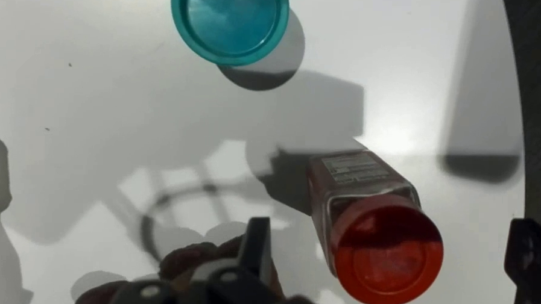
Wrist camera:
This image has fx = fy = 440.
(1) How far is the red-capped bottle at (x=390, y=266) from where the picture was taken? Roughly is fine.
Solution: about 18 cm
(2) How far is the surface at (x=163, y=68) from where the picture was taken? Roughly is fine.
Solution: about 25 cm
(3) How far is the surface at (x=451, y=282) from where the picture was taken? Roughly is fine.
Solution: about 29 cm
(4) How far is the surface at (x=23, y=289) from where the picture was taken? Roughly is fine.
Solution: about 28 cm
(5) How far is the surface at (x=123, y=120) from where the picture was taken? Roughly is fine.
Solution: about 26 cm
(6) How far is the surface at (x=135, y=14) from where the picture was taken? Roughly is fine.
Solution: about 25 cm
